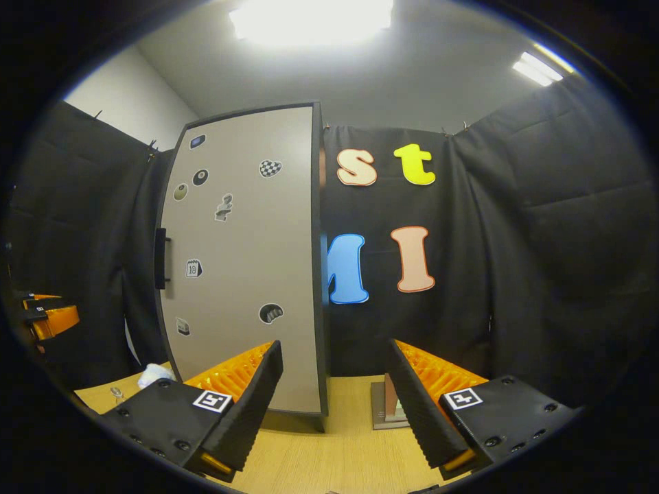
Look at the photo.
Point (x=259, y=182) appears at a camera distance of 40.4 cm.
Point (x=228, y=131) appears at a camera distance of 43.1 cm.
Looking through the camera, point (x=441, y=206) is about 83.0 cm away.
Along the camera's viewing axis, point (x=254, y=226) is 39.5 cm out.
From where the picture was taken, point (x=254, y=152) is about 41.4 cm away.
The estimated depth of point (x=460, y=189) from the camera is 79.8 cm.
